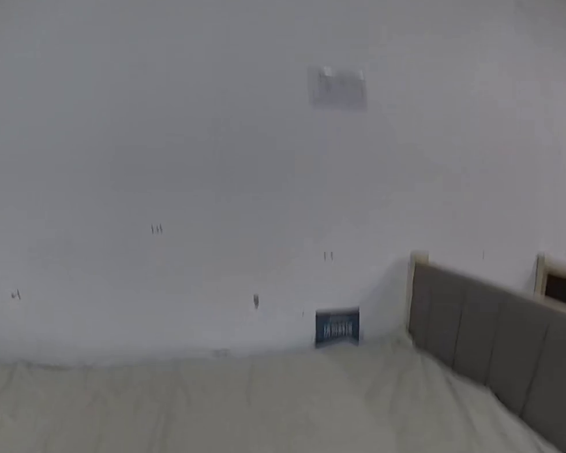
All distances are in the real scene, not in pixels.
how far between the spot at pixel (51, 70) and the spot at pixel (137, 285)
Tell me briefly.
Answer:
Approximately 956 millimeters.
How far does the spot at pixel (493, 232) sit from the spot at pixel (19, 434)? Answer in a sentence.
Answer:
I get 1879 millimeters.
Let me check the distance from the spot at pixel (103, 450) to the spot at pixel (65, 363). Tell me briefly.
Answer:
Approximately 725 millimeters.
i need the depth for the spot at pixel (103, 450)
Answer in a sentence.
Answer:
It's about 514 millimeters away.
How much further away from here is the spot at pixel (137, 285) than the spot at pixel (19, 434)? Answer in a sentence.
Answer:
It's 589 millimeters farther away.
